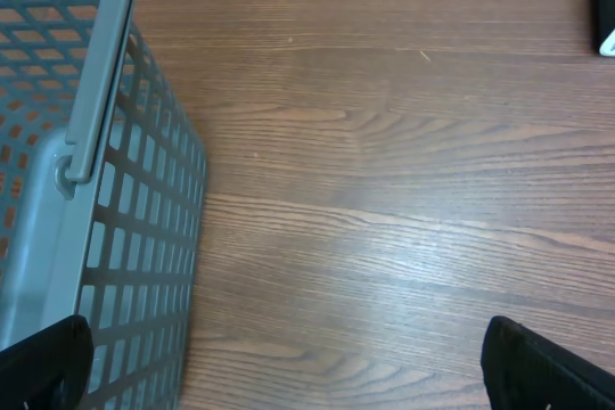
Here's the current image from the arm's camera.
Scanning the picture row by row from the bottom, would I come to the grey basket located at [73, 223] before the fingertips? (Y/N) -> N
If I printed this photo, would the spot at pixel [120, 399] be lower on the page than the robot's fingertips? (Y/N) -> Y
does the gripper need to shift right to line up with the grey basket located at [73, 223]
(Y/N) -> N
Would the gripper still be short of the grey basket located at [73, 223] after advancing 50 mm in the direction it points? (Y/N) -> Y
